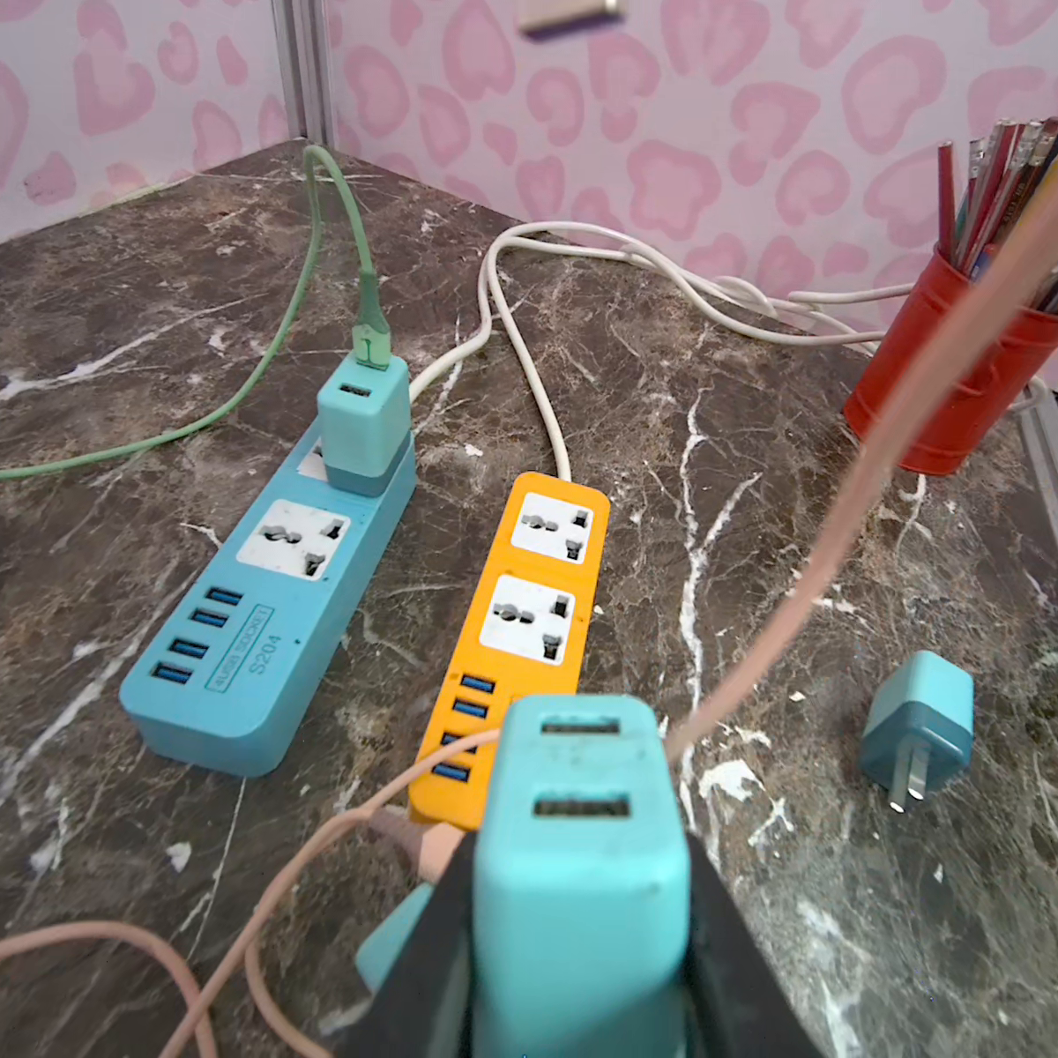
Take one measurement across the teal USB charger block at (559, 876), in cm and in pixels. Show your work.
True size: about 2.5 cm
Edge pixels: (474, 876), (689, 876)
Size in the image = 689 - 474 = 215 px
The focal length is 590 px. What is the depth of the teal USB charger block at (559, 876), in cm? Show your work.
Distance from the camera = focal length * true size / size in the image = 590 * 2.5 / 215 = 6.9 cm
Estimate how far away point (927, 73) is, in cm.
45.3
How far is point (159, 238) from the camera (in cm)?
42.3
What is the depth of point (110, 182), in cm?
46.6
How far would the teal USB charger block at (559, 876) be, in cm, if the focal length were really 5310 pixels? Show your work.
Distance from the camera = focal length * true size / size in the image = 5310 * 2.5 / 215 = 61.7 cm
